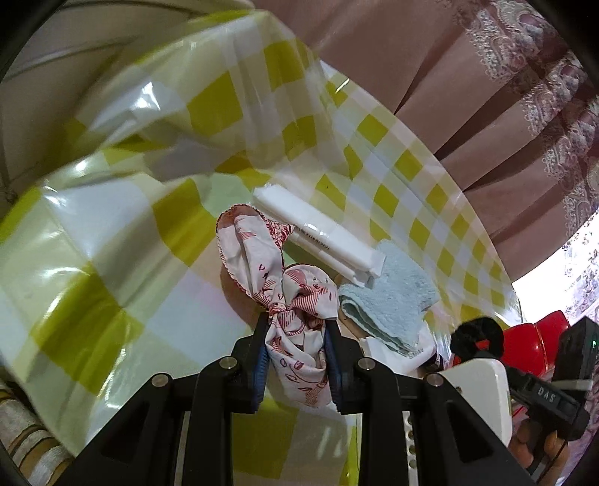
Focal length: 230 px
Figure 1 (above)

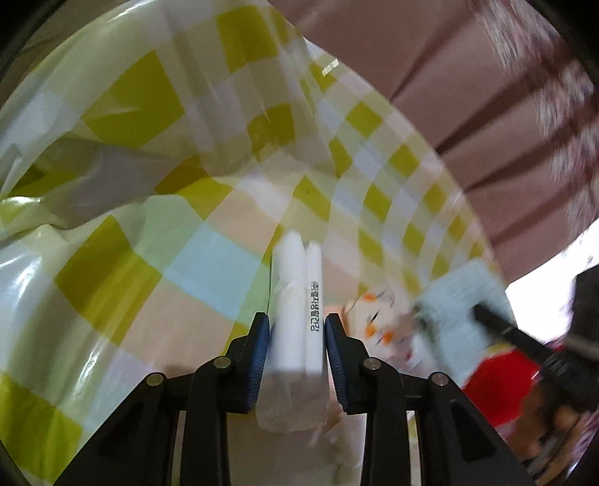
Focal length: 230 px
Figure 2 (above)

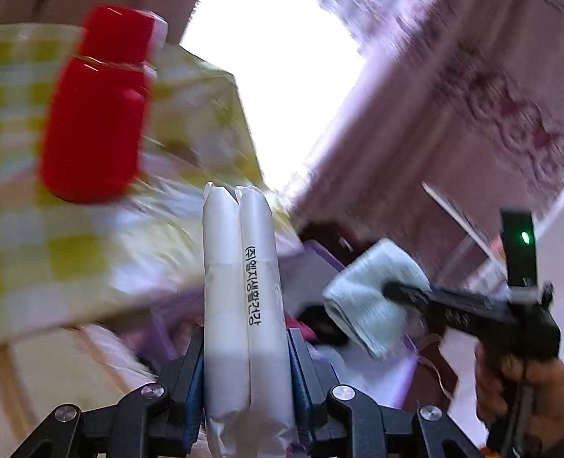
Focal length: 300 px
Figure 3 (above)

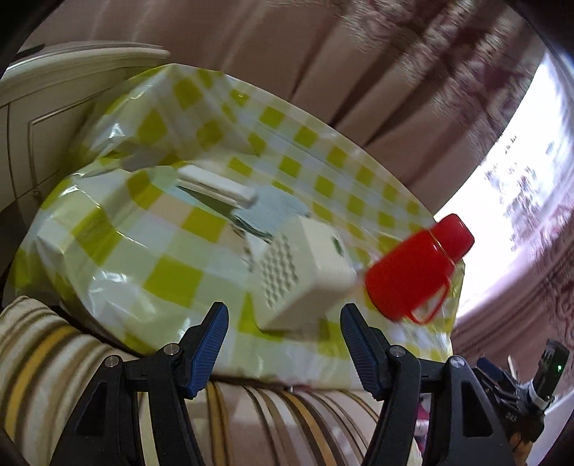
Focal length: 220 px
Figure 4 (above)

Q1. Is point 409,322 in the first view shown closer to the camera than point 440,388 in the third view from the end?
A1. No.

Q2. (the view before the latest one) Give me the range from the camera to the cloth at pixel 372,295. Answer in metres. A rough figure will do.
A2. 0.27 m.

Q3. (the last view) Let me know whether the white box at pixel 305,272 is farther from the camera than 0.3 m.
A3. No.

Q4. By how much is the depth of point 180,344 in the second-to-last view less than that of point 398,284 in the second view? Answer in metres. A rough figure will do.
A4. 0.04 m.

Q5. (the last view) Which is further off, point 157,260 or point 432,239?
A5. Point 432,239.

